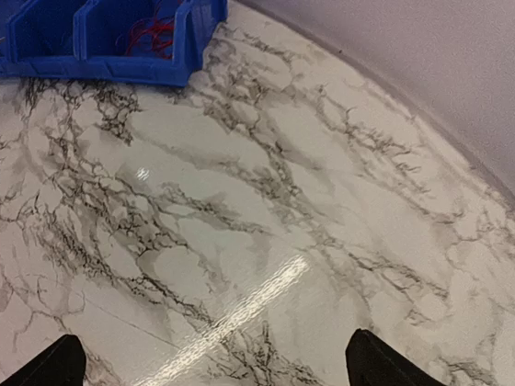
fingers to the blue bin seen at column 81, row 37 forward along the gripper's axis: 36.1 centimeters
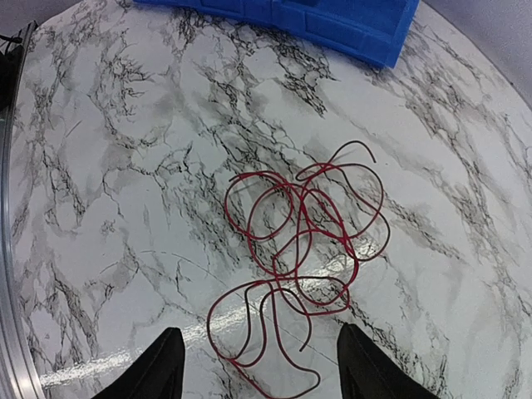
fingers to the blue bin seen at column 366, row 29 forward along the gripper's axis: 23.9 centimeters
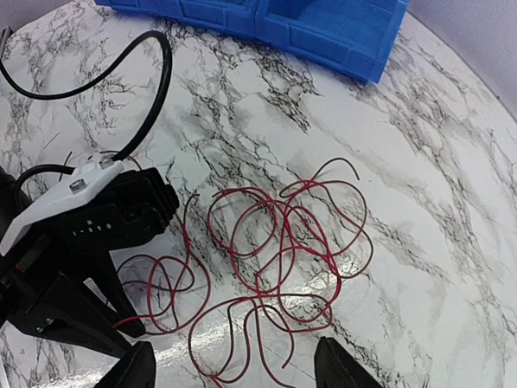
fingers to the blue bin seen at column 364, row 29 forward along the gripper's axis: 35.9 centimeters
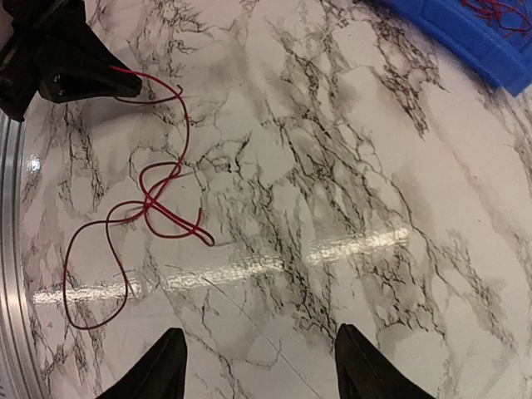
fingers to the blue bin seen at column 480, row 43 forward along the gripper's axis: 13.3 centimeters
